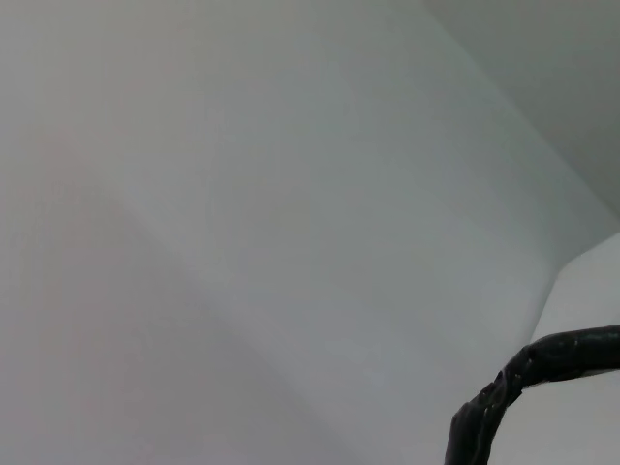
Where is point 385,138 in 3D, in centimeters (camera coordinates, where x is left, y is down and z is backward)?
(-9.1, -10.9, -65.9)

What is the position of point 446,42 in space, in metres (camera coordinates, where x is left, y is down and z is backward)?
(-0.194, -0.263, -0.811)

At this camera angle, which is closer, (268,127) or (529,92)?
(268,127)

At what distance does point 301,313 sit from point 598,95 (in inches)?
20.18

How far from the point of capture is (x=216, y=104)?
545mm

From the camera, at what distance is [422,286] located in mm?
595

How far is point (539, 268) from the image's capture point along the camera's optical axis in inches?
27.96

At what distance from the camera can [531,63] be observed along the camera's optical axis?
77.5 centimetres

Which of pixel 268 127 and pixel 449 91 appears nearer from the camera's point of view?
pixel 268 127

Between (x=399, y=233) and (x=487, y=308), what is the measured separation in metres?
0.128

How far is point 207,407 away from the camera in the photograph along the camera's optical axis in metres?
0.421

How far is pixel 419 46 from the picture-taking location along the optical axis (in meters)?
0.779

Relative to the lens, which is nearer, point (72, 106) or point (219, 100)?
point (72, 106)

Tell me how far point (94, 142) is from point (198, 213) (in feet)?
0.313

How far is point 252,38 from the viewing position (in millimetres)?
608

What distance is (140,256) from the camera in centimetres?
43.9

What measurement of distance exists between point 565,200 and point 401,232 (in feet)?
1.067

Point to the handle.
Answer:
(528,372)
